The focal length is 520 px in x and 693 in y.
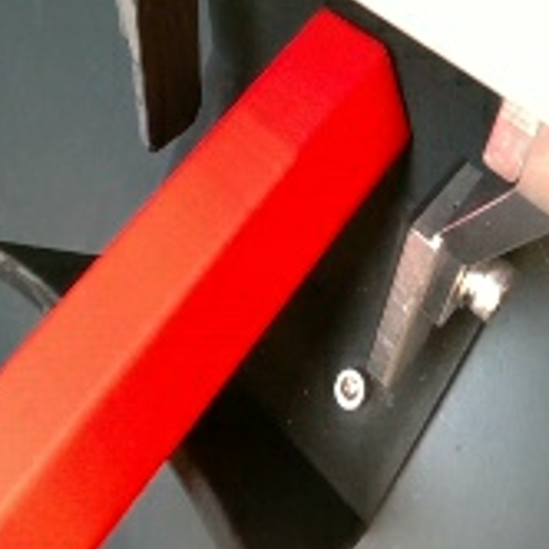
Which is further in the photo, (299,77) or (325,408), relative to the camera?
(325,408)

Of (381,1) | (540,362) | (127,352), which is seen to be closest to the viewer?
(381,1)

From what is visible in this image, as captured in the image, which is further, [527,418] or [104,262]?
[527,418]

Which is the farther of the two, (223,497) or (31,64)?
(31,64)

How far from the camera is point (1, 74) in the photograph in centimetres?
26.5

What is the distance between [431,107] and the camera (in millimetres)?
140

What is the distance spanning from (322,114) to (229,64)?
0.075 meters

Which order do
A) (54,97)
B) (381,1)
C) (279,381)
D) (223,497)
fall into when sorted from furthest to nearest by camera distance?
(54,97) → (279,381) → (223,497) → (381,1)

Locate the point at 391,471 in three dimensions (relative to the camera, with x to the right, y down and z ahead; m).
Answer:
(0.036, 0.046, 0.160)

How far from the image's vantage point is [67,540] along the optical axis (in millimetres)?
103

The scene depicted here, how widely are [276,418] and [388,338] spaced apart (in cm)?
6.2

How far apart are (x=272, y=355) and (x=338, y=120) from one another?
7.1cm

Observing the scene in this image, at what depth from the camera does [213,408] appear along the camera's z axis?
0.524ft

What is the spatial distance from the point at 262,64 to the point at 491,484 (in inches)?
4.88

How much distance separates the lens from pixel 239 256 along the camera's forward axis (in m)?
0.119

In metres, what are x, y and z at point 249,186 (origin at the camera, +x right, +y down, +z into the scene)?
(-0.006, -0.015, 0.122)

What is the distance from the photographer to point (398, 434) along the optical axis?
16.0 centimetres

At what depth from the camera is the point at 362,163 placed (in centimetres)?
13.9

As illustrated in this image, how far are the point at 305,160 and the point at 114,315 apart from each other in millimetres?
53

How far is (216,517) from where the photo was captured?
12.5 centimetres

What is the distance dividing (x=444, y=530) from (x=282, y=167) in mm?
100

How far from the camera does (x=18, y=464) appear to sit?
3.87 inches

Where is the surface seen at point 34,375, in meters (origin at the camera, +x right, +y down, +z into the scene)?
(-0.051, 0.016, 0.106)
